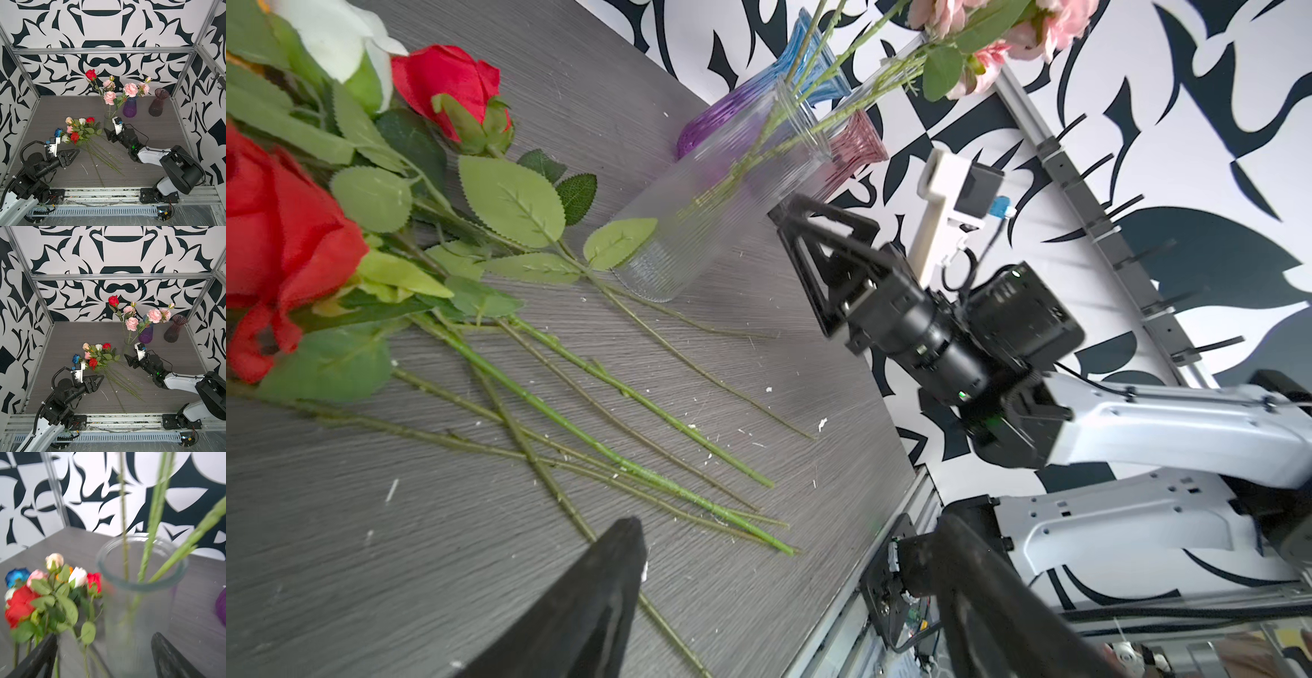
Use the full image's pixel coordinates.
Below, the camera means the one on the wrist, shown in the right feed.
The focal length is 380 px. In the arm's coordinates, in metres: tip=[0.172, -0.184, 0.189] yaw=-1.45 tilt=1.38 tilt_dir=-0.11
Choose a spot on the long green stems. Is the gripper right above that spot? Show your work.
Long green stems: at (601, 449)
Going straight down, the gripper lands at: (469, 644)
Error right in the image ≈ 0.021 m
Error up in the image ≈ 0.093 m
Image right, in the arm's axes = (cos(yaw), sin(yaw)) = (cos(-1.45), sin(-1.45)) = (0.121, -0.993)
Image up, in the arm's axes = (-sin(yaw), cos(yaw)) = (0.993, 0.121)
Move = error right × image right + error up × image up = 0.021 × (0.121, -0.993) + 0.093 × (0.993, 0.121) = (0.095, -0.010) m
New position = tip + move = (0.172, -0.184) + (0.095, -0.010) = (0.267, -0.194) m
Length of the move = √(0.095² + (-0.010)²) = 0.096 m
Lined up (within 0.02 m)? 0.096 ≥ 0.02, so no
